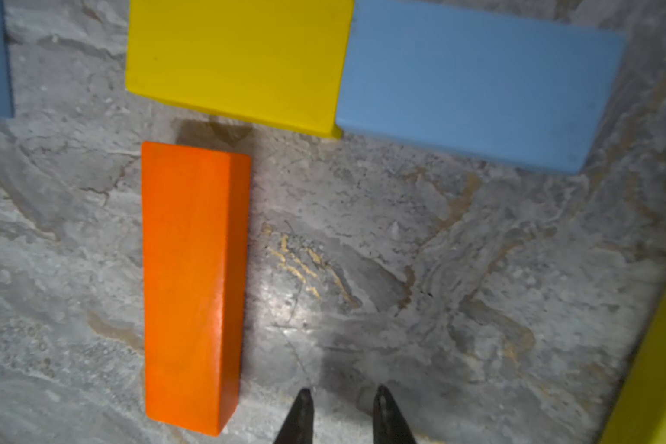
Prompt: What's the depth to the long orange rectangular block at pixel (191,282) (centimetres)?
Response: 9.0 centimetres

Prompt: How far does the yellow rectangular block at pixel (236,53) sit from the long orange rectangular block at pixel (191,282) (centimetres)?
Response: 6.2 centimetres

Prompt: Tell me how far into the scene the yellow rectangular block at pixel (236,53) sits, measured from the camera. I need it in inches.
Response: 3.0 inches

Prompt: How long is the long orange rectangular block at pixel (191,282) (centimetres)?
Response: 8.8 centimetres

